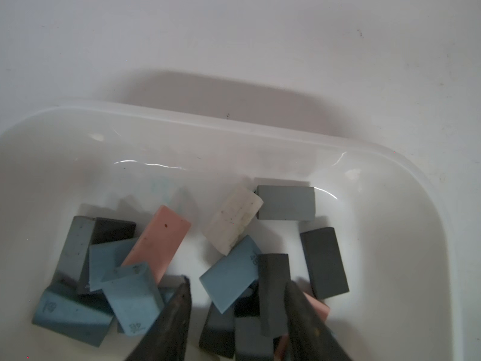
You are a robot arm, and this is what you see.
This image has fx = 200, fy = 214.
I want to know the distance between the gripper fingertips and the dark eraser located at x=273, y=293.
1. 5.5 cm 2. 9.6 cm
1
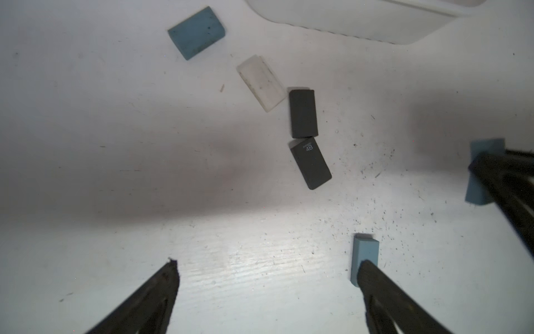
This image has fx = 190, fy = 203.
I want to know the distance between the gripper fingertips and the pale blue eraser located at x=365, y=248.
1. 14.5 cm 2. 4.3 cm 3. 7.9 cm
1
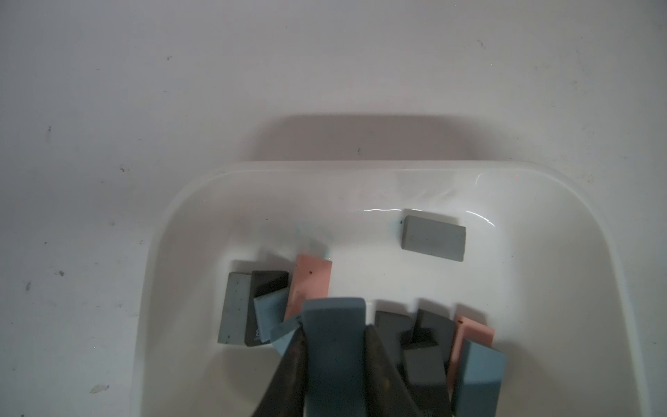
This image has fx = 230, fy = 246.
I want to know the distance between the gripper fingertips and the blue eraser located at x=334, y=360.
1.5 cm
